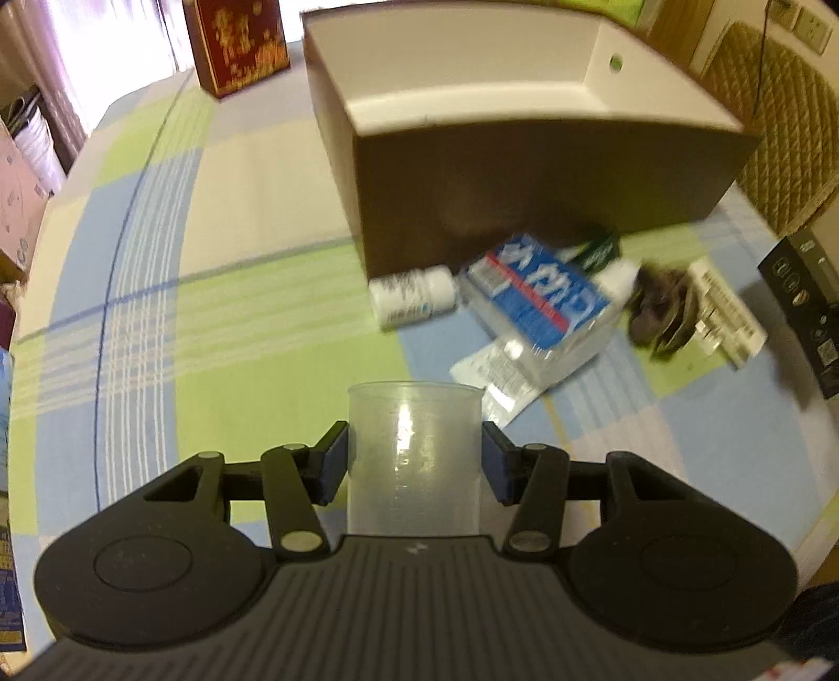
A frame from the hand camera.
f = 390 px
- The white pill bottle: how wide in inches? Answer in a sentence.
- The estimated width of the white pill bottle is 1.2 inches.
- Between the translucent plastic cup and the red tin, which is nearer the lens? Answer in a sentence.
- Of the red tin and the translucent plastic cup, the lower depth value goes to the translucent plastic cup.
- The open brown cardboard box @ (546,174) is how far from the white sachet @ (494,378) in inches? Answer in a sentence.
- The white sachet and the open brown cardboard box are 4.7 inches apart.
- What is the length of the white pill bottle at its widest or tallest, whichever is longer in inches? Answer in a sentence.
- In the real world, the longest dimension of the white pill bottle is about 2.1 inches.
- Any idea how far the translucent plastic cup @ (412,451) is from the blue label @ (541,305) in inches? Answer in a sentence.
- As the crow flies, the translucent plastic cup to the blue label is 4.5 inches.
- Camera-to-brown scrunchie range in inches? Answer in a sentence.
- Relative to the camera, the brown scrunchie sits at a depth of 8.1 inches.
